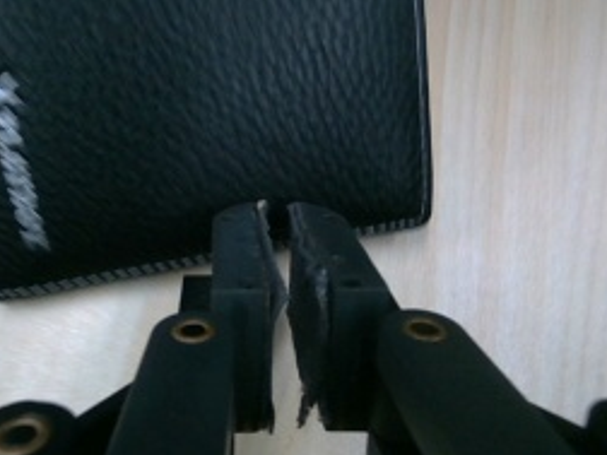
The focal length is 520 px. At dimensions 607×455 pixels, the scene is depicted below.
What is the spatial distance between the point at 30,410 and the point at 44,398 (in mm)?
59

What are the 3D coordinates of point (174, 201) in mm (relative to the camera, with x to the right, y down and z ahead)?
(-27, -5, 105)

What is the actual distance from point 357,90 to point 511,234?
0.172 feet

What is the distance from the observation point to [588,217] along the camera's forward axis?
140mm

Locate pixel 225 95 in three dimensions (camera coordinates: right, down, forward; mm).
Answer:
(-18, -30, 115)

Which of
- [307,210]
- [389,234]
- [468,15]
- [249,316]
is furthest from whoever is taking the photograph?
[468,15]

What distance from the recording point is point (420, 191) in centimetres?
13.0

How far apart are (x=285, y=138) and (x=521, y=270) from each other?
0.067 m

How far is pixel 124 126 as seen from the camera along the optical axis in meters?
0.111

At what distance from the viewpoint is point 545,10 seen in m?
0.157

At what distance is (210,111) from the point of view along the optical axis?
0.376 feet

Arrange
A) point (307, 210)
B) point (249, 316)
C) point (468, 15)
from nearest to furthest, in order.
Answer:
point (249, 316) < point (307, 210) < point (468, 15)

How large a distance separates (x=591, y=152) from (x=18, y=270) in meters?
0.146

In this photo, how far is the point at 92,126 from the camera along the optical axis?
109 millimetres

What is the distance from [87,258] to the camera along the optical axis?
11.5 centimetres

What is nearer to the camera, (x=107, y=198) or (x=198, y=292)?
(x=198, y=292)

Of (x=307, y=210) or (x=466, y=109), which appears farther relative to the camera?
(x=466, y=109)

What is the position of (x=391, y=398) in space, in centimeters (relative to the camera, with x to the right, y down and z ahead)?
(1.0, 2.0, 6.5)

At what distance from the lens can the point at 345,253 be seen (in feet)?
0.274

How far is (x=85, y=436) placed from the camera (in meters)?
0.058

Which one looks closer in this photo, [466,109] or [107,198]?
[107,198]

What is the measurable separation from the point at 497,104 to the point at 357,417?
0.101 m

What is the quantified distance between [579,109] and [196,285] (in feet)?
0.385
